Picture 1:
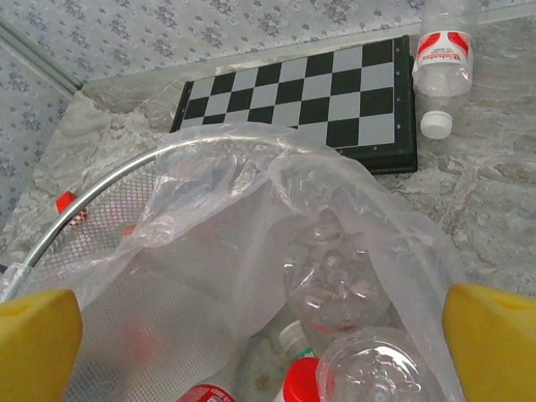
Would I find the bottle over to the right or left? right
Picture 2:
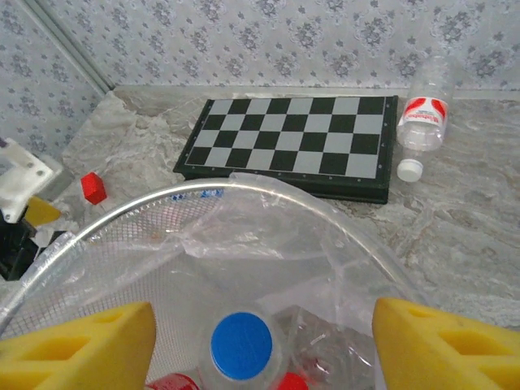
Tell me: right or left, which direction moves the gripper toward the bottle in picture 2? right
